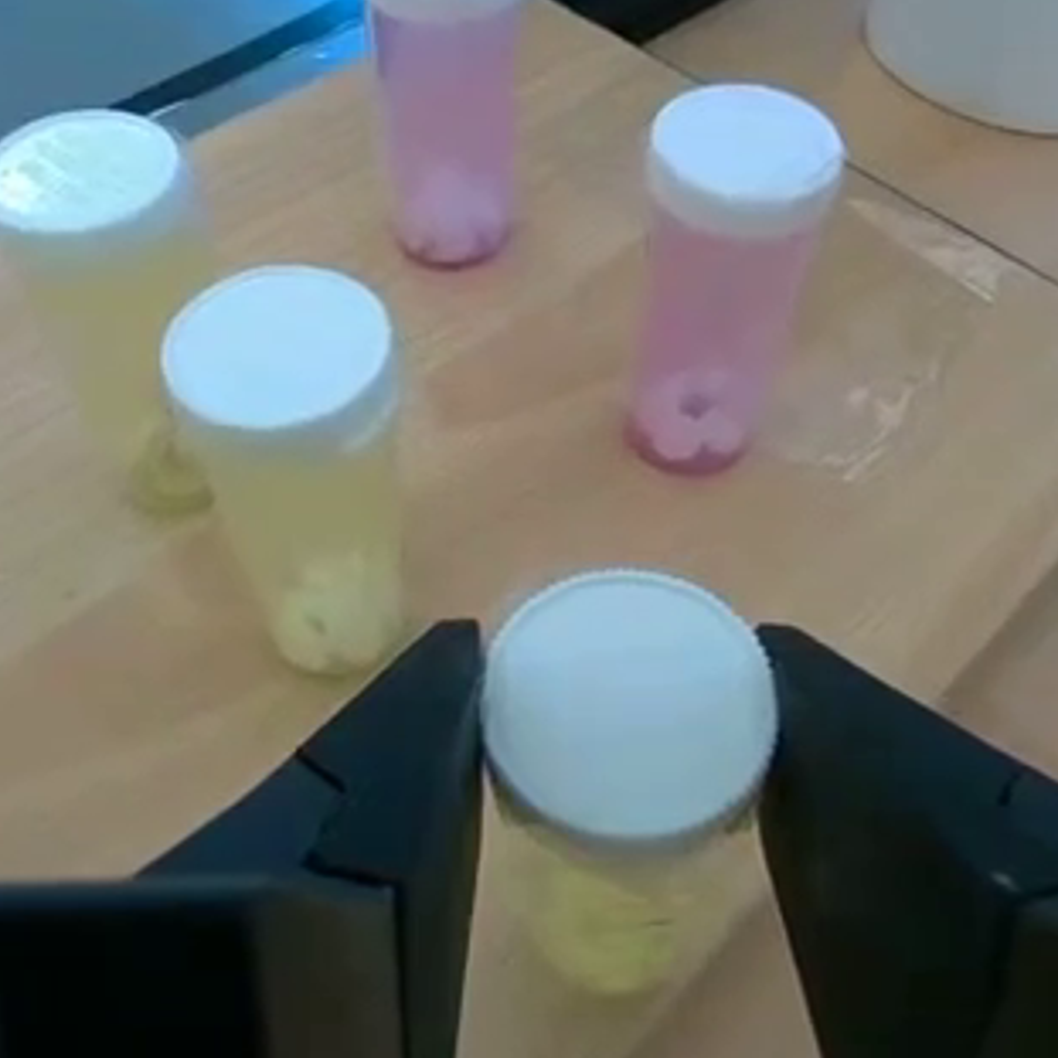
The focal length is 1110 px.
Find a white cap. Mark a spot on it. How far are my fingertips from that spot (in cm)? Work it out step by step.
Where the fingertips would meet: pixel (626, 696), depth: about 11.0 cm
White cap: pixel (743, 147), depth: about 15.0 cm
Forward = object depth - fingertip depth = 15.0 - 11.0 = 4.0 cm
Right of the fingertips: about 2.0 cm
Down from the fingertips: about -6.8 cm
Straight-line distance = sqrt(forward^2 + right^2 + down^2) = sqrt(4.0^2 + 2.0^2 + (-6.8)^2) = 8.1 cm
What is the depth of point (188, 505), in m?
0.188
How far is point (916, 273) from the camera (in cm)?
22.8
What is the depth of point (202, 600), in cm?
17.7
